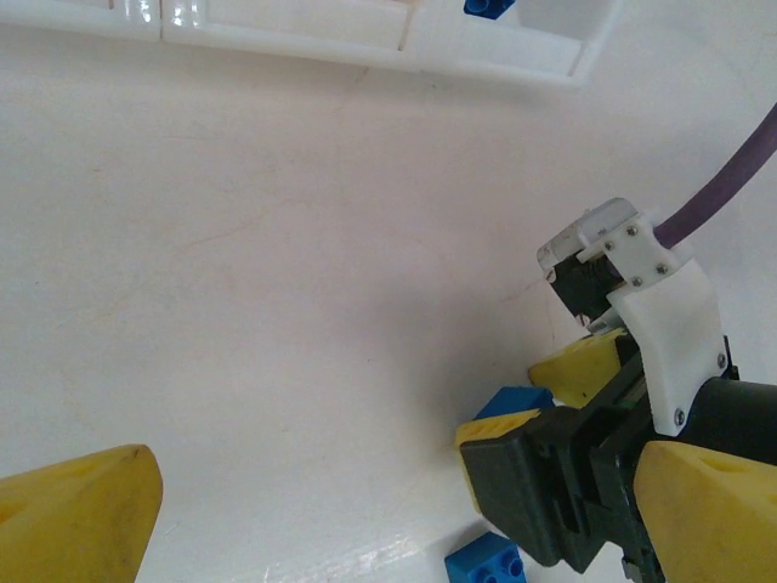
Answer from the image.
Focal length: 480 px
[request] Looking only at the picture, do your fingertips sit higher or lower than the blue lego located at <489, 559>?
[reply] In the picture, the fingertips appear higher than the blue lego located at <489, 559>.
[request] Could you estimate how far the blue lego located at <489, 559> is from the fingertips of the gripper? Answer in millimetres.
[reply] Around 166 millimetres to the blue lego located at <489, 559>.
